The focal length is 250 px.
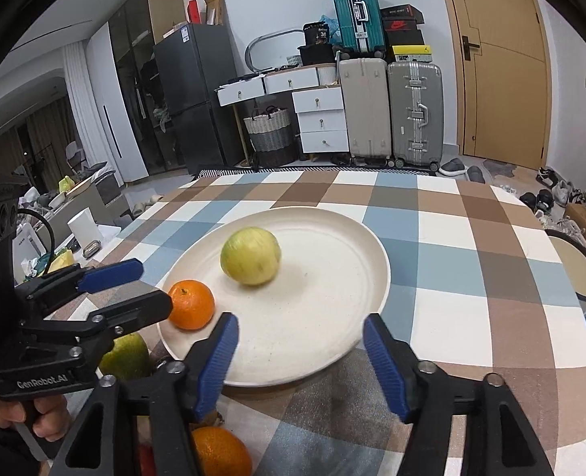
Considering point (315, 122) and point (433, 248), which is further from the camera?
point (315, 122)

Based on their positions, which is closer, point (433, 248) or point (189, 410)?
point (189, 410)

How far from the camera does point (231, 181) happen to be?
1.678 ft

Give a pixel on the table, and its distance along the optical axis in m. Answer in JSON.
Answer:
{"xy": [491, 301], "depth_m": 0.161}

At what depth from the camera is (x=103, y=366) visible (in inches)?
4.98

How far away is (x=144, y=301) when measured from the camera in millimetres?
127

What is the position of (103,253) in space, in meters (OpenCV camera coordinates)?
(-0.378, 0.021, 0.385)

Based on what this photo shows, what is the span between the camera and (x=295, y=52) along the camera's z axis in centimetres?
174.2

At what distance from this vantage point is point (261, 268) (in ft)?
0.707

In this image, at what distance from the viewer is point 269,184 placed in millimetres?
453

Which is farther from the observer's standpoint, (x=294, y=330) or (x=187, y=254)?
(x=187, y=254)

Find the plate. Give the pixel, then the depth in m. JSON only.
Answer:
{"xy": [330, 322], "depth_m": 0.184}

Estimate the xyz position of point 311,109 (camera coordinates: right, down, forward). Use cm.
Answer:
(13.3, -97.9, 169.8)

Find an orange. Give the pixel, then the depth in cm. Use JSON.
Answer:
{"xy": [221, 463], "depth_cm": 8.4}

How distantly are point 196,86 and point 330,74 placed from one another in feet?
3.883

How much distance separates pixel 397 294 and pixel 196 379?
0.177m

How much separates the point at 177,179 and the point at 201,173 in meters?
0.394

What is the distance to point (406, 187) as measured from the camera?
0.354 metres

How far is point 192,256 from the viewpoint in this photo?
258mm

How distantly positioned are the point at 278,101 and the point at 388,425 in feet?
7.329
